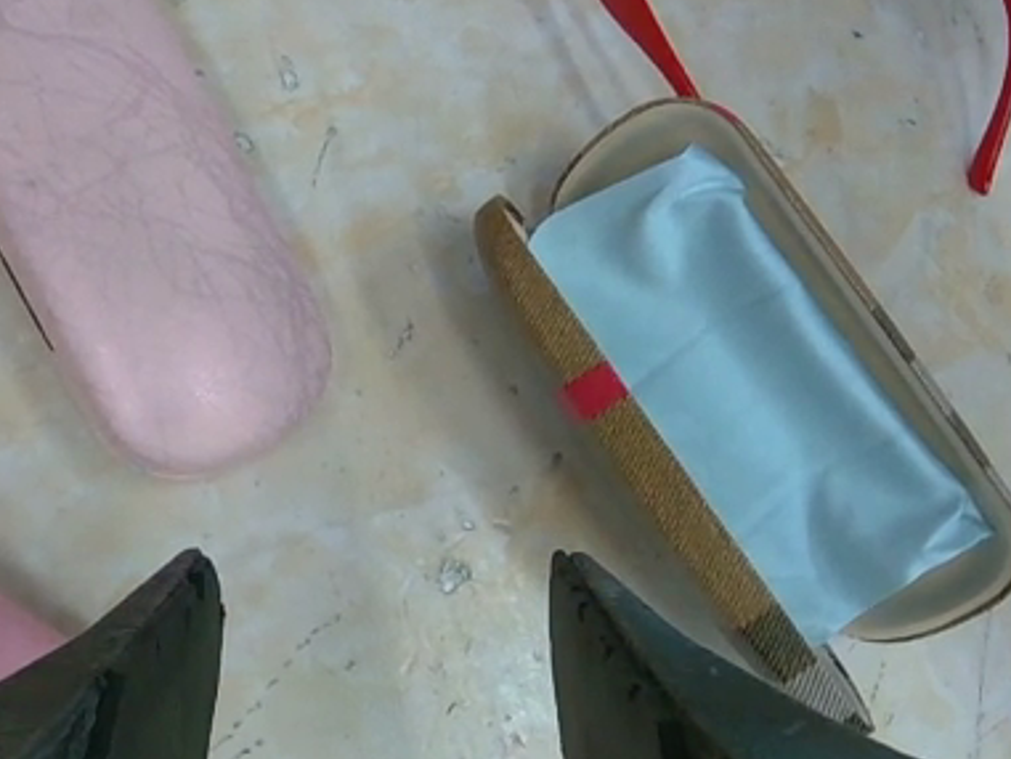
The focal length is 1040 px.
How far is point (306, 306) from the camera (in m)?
0.248
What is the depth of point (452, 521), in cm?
27.6
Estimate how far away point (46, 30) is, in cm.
23.5
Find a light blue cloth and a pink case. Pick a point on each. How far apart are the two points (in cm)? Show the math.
Light blue cloth: pixel (805, 460), depth ≈ 28.0 cm
Pink case: pixel (91, 147), depth ≈ 23.2 cm
Gap in the image plane ≈ 19.3 cm
Depth gap = 28.0 − 23.2 = 4.8 cm
Total distance = √(gap in the image plane² + depth gap²) = √(19.3² + 4.8²) = 19.9 cm
